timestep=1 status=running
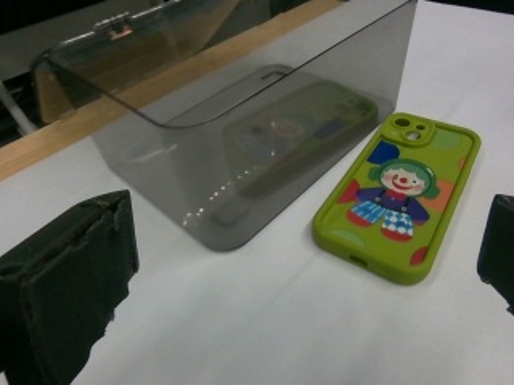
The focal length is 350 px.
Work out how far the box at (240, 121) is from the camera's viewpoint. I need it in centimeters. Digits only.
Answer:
17.3
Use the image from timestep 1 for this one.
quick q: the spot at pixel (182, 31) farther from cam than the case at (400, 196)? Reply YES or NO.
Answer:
YES.
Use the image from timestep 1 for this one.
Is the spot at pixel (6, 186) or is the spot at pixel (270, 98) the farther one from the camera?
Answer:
spot at pixel (6, 186)
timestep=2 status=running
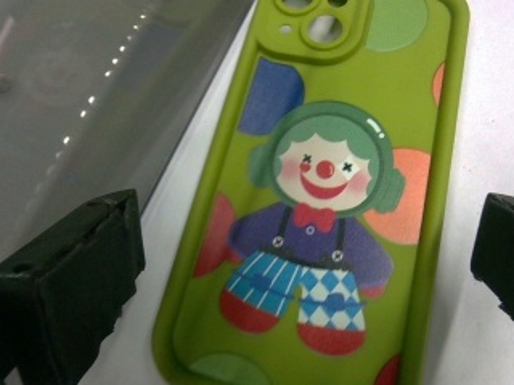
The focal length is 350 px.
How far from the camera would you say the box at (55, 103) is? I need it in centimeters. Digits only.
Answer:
14.4
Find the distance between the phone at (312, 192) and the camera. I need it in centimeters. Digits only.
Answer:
10.8
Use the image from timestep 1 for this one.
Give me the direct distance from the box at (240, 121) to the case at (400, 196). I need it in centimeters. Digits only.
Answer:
12.4
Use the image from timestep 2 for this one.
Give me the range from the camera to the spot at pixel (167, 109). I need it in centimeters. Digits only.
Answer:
13.5
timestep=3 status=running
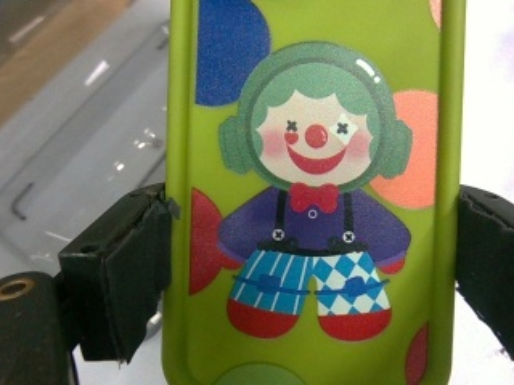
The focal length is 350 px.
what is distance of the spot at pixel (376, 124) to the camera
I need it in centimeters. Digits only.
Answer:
8.1
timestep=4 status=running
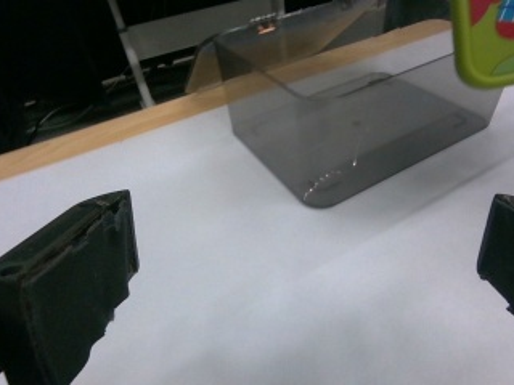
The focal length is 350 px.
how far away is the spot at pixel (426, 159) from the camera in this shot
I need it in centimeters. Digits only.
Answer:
31.1
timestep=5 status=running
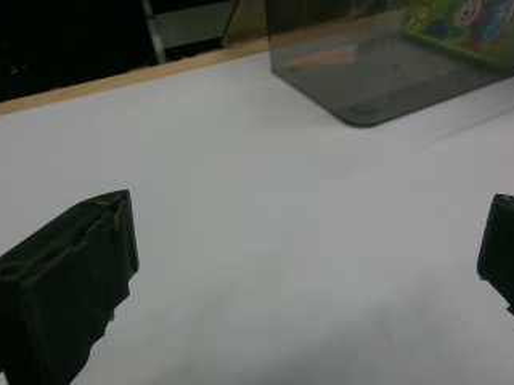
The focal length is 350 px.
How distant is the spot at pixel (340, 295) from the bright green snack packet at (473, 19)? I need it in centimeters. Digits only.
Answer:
24.2
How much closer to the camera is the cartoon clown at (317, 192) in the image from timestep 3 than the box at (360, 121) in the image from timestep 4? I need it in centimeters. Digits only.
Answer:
15.7
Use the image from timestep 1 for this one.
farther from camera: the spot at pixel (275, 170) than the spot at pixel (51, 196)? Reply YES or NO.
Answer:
NO.
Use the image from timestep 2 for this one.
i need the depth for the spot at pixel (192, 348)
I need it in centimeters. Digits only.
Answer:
10.1
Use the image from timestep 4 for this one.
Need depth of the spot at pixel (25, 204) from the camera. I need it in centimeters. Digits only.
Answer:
33.1
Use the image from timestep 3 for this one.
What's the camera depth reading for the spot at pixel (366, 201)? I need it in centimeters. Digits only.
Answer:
8.2
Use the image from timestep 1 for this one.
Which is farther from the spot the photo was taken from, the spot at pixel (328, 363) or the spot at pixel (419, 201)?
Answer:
spot at pixel (419, 201)
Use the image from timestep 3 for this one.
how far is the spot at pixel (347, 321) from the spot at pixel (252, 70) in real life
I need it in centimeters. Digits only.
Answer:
6.4
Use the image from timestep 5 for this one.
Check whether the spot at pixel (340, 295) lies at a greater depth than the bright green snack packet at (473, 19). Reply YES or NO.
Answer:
NO.
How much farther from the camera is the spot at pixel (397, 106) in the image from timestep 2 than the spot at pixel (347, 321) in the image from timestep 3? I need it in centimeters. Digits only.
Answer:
2.8
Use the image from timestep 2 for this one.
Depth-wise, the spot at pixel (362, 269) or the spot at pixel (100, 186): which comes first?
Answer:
spot at pixel (362, 269)
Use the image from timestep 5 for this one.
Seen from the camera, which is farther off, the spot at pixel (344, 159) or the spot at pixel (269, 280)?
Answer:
spot at pixel (344, 159)
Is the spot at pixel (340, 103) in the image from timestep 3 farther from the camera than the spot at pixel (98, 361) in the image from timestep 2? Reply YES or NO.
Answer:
NO.
